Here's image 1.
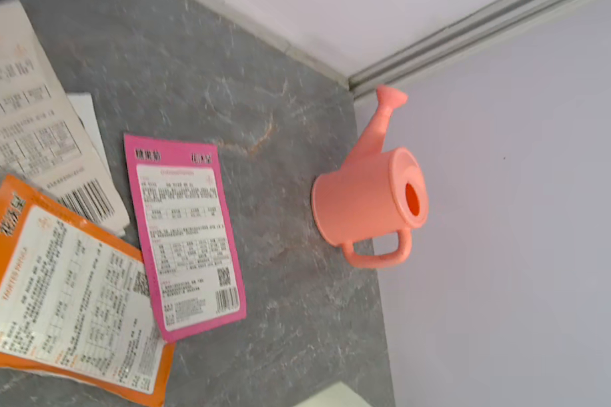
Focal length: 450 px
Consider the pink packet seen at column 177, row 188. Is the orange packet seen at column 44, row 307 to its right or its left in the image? left
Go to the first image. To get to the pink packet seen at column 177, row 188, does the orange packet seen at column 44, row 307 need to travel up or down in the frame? up
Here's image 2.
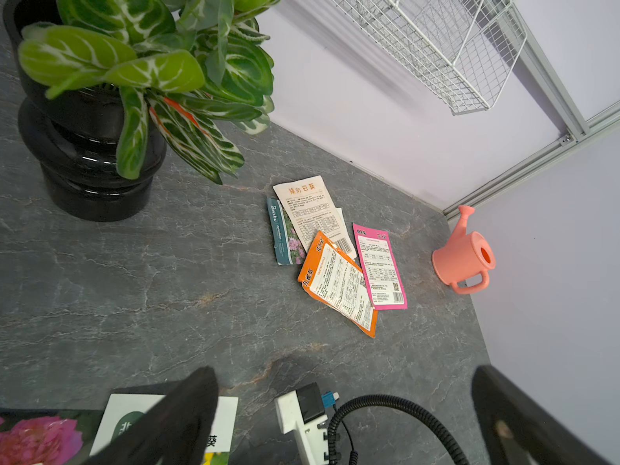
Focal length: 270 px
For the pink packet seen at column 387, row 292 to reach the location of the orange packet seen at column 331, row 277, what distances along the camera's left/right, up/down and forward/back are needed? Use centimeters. left: 11.0 cm / up: 4.1 cm / back: 8.1 cm
